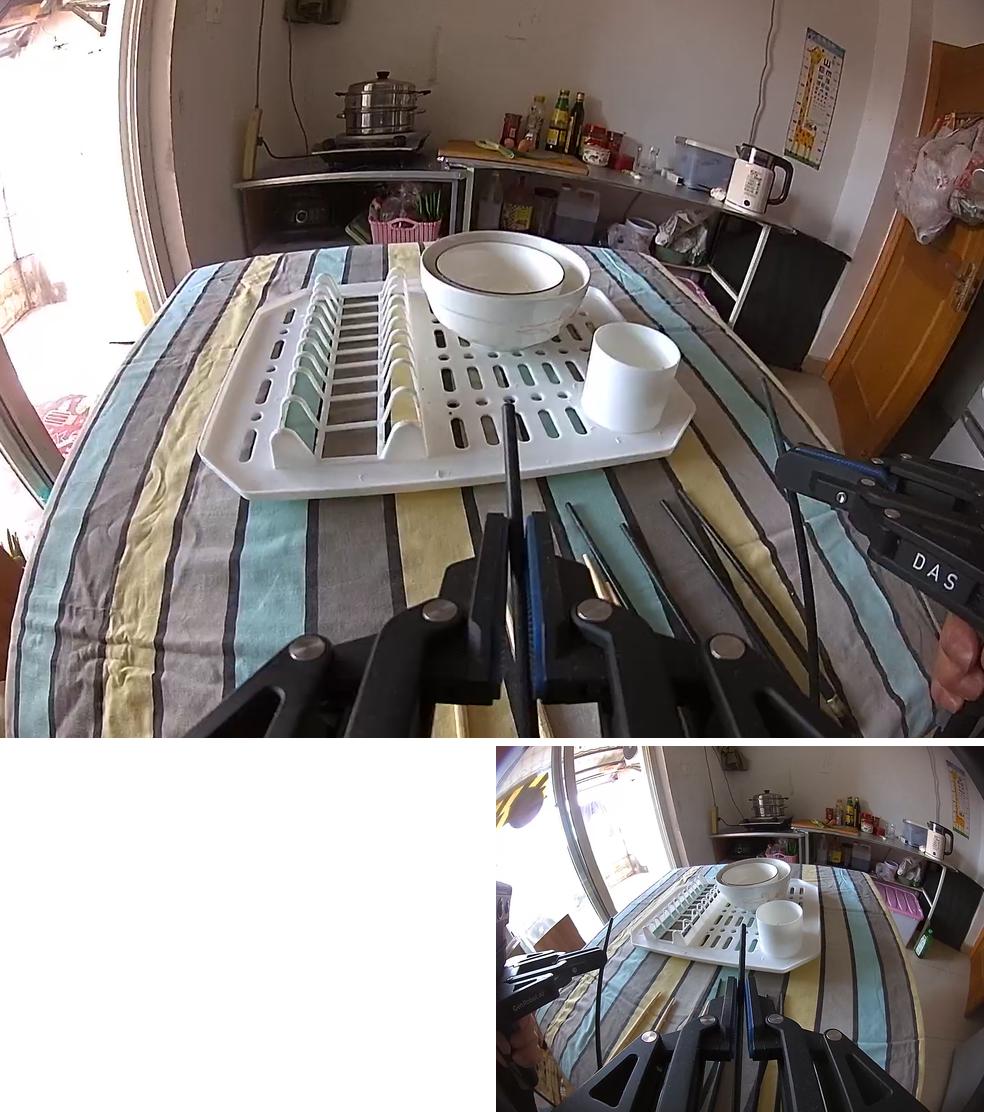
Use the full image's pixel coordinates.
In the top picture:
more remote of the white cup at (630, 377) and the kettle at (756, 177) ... The kettle
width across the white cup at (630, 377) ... 6.7 centimetres
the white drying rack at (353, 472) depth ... 26.5 centimetres
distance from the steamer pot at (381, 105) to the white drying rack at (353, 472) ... 127.8 centimetres
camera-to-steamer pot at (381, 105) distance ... 102.4 centimetres
